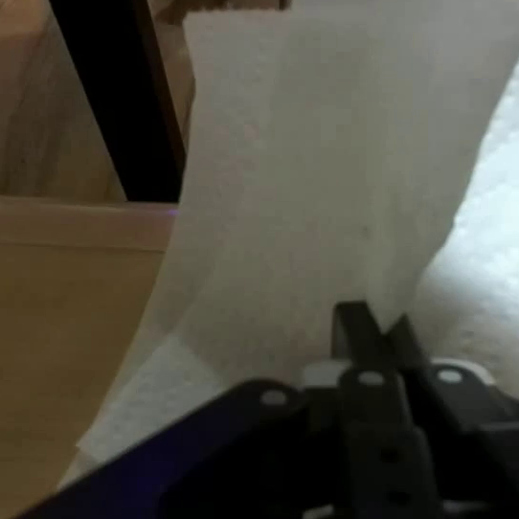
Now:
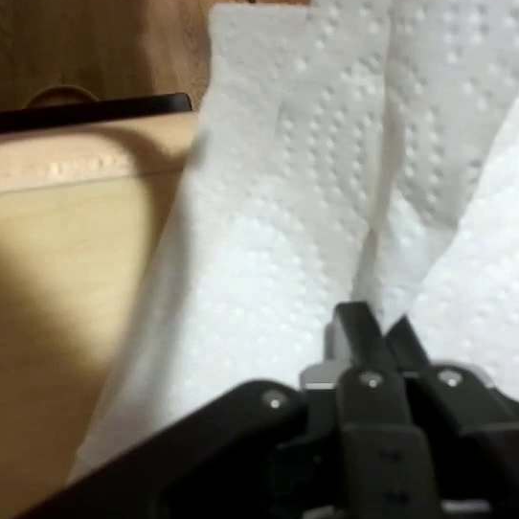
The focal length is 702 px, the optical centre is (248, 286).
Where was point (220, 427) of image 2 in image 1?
on the gripper
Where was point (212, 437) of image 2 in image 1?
on the gripper
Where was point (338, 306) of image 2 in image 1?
moved
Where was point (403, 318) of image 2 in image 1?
moved
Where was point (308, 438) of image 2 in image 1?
on the gripper
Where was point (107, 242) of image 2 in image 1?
out of view
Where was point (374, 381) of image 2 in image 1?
on the gripper
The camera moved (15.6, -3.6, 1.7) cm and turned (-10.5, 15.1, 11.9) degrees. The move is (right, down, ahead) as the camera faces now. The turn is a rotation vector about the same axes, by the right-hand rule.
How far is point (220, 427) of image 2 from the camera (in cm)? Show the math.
Match in image 1: it moves with the camera, so can't triangulate
Estimated depth ≈ 11.3 cm
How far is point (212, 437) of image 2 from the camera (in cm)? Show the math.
Match in image 1: it moves with the camera, so can't triangulate
Estimated depth ≈ 11.0 cm
